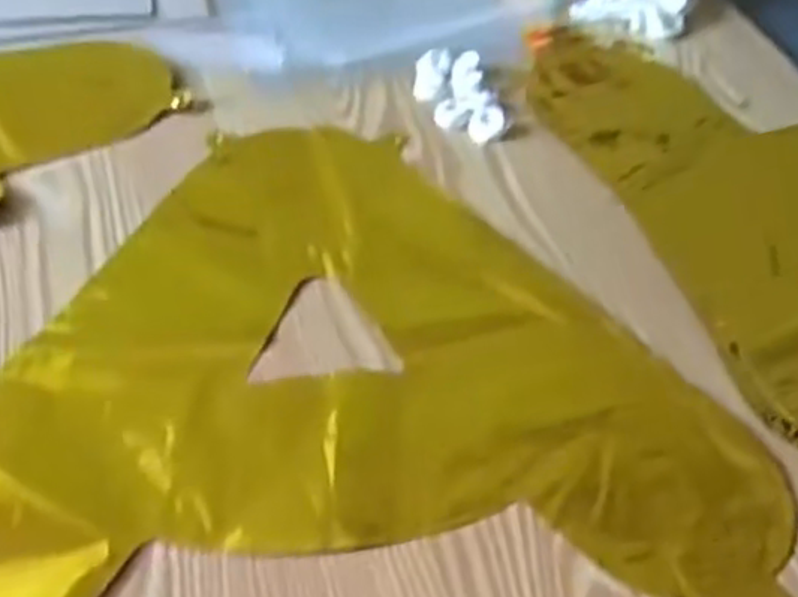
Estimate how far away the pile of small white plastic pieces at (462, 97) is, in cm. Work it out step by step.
Endpoints: (432, 50), (484, 145)
Physical size: about 7.0 cm
Size in the image = sqrt((484 - 432)^2 + (145 - 50)^2) = 108 px
Focal length: about 900 px
Distance from the camera = focal length * physical size / size in the image = 900 * 7.0 / 108 = 58.3 cm
